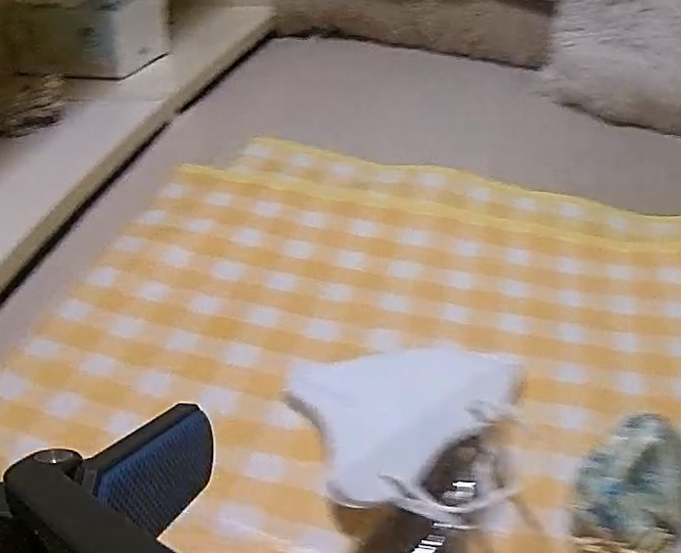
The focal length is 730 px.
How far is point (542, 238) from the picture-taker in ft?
1.786

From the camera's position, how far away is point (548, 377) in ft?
1.389

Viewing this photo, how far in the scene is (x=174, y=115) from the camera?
2.258 ft

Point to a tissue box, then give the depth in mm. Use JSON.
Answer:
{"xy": [94, 30], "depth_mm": 700}

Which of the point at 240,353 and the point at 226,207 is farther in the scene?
the point at 226,207

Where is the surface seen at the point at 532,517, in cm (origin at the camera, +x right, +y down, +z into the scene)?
(9.2, 12.0, 33.8)

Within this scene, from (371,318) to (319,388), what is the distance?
0.080 meters

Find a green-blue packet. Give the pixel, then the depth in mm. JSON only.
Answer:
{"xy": [632, 490], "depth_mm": 303}

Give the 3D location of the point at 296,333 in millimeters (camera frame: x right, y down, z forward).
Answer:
(-27, 35, 448)

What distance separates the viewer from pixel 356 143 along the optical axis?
0.659m

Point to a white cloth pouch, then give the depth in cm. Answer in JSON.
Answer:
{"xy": [402, 422], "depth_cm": 35.6}

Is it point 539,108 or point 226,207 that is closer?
point 226,207

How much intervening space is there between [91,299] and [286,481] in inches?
7.58

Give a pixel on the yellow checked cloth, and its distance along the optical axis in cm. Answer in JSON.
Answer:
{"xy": [554, 270], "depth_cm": 51.1}

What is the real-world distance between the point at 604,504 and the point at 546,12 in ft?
2.173

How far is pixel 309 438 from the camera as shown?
1.241 ft

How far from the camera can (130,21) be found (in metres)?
0.711

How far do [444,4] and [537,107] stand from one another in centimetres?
18.6

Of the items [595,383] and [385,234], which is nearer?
[595,383]

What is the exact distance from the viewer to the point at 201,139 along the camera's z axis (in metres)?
0.649

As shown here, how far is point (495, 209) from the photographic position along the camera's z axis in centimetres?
57.3
